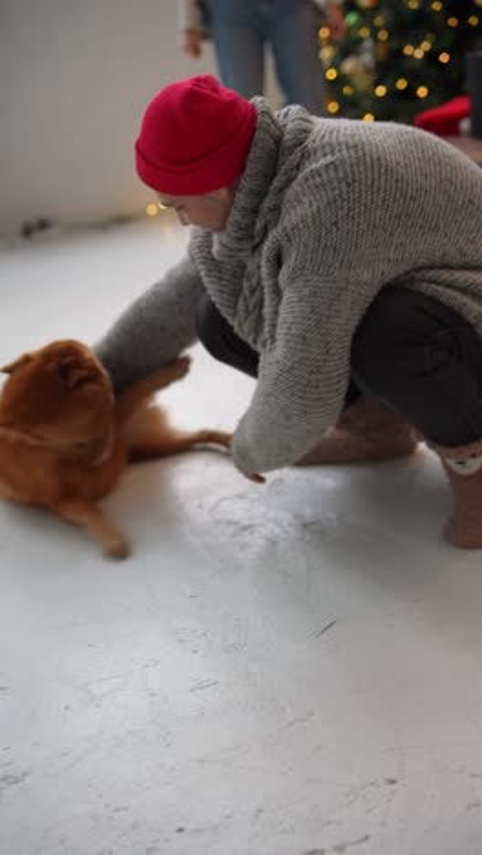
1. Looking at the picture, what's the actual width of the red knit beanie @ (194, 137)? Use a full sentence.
The width across the red knit beanie @ (194, 137) works out to 20 centimetres.
